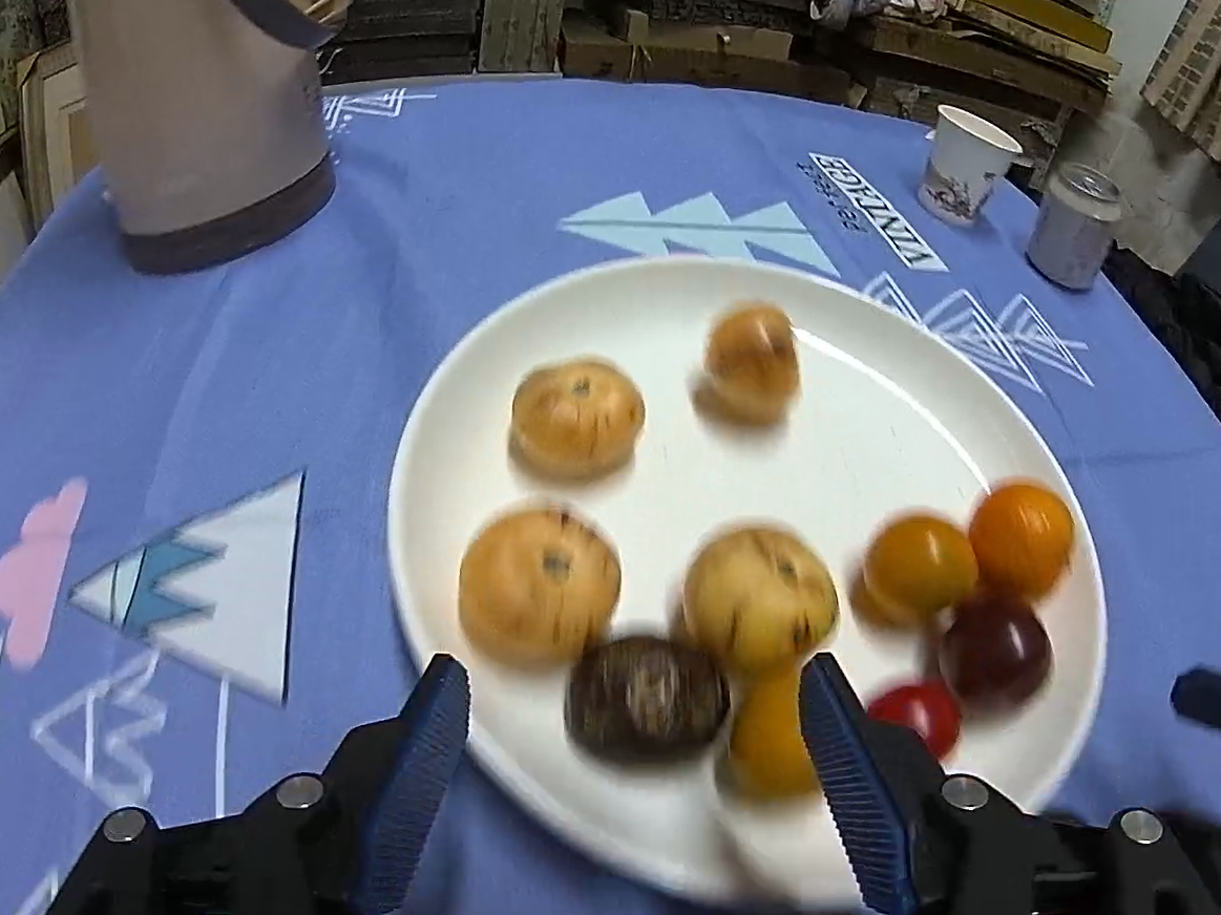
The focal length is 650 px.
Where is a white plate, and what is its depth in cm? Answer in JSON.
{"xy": [844, 459], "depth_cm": 25.5}
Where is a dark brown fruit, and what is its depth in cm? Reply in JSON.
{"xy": [647, 697], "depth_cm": 16.1}
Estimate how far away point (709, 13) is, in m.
1.017
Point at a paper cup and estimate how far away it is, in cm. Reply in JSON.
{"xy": [965, 165], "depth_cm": 39.6}
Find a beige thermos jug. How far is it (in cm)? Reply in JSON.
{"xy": [204, 28], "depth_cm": 20.1}
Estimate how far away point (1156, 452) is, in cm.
30.6
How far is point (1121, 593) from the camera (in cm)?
23.9
